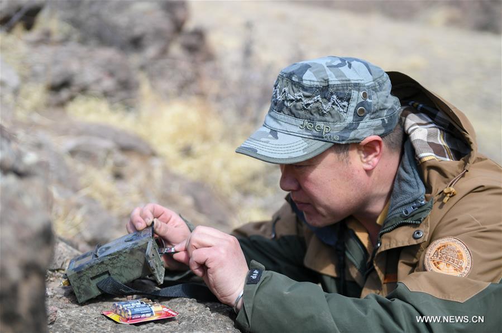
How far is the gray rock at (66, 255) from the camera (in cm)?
275.8
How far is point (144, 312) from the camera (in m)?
2.04
